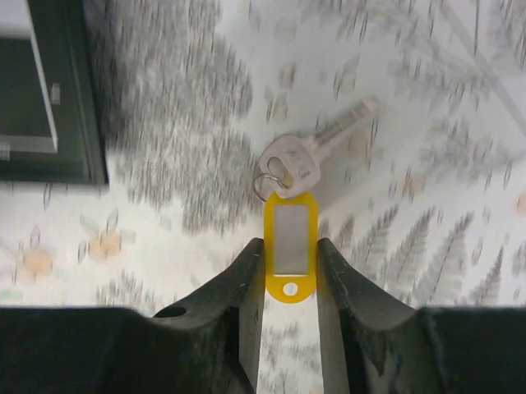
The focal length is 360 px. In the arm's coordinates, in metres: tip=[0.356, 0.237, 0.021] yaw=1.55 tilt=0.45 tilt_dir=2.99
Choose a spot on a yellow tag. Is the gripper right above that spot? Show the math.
Yellow tag: pixel (290, 215)
Going straight down, the gripper lands at: (290, 239)
Error right in the image ≈ 0.001 m
Error up in the image ≈ 0.011 m
Image right, in the arm's axes = (cos(yaw), sin(yaw)) = (cos(1.55), sin(1.55)) = (0.021, 1.000)
Image up, in the arm's axes = (-sin(yaw), cos(yaw)) = (-1.000, 0.021)
Move = error right * image right + error up * image up = 0.001 * (0.021, 1.000) + 0.011 * (-1.000, 0.021) = (-0.011, 0.001) m
New position = tip + move = (0.356, 0.237) + (-0.011, 0.001) = (0.345, 0.238) m
Length of the move = sqrt((-0.011)^2 + 0.001^2) = 0.011 m
Lined up (within 0.02 m)? 0.011 < 0.02, so yes
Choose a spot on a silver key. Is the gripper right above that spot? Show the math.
Silver key: pixel (300, 153)
Going straight down, the gripper lands at: (290, 239)
Error right in the image ≈ 0.005 m
Error up in the image ≈ 0.036 m
Image right, in the arm's axes = (cos(yaw), sin(yaw)) = (cos(1.55), sin(1.55)) = (0.021, 1.000)
Image up, in the arm's axes = (-sin(yaw), cos(yaw)) = (-1.000, 0.021)
Move = error right * image right + error up * image up = 0.005 * (0.021, 1.000) + 0.036 * (-1.000, 0.021) = (-0.036, 0.006) m
New position = tip + move = (0.356, 0.237) + (-0.036, 0.006) = (0.320, 0.243) m
Length of the move = sqrt((-0.036)^2 + 0.006^2) = 0.036 m
Lined up (within 0.02 m)? 0.036 >= 0.02, so no
